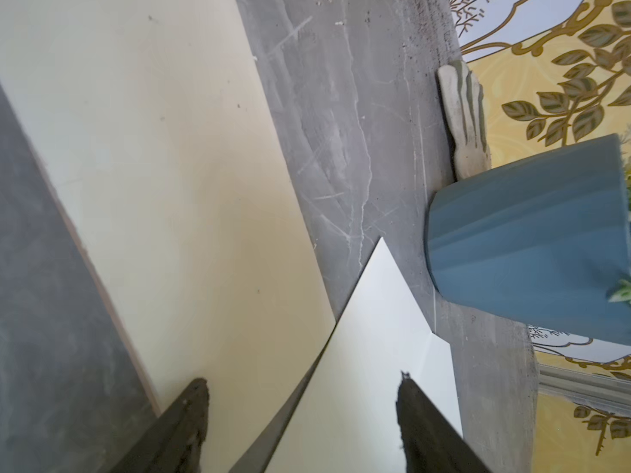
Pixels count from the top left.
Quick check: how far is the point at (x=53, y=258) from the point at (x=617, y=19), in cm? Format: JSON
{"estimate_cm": 55.1}
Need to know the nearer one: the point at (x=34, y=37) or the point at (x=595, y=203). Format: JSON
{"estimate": "point at (x=34, y=37)"}
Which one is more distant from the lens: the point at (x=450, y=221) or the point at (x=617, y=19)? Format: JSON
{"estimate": "point at (x=617, y=19)"}
